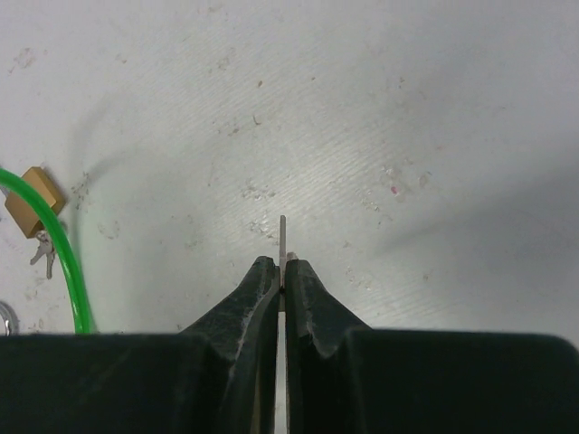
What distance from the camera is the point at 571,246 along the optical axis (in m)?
0.248

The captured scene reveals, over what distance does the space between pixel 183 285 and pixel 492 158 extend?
0.861 ft

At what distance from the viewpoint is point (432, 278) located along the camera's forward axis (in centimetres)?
27.7

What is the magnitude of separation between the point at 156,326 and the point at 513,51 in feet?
1.159

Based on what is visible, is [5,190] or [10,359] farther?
[5,190]

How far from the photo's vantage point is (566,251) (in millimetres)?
249

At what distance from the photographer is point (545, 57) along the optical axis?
9.56 inches

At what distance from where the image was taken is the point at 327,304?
0.316ft

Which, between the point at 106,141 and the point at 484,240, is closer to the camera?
the point at 484,240

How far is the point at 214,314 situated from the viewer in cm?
8.9

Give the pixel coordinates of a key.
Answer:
(281,245)

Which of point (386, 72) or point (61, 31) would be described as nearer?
point (386, 72)

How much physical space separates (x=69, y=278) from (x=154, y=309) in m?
0.090

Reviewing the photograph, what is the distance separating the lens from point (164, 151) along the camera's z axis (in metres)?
0.337

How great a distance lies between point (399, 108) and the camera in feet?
0.898

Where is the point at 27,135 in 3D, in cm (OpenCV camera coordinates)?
(-26.0, -8.1, 38.6)

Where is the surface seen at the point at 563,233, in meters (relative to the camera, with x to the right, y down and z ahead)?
(0.175, 0.011, 0.249)

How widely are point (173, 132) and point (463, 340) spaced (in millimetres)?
331
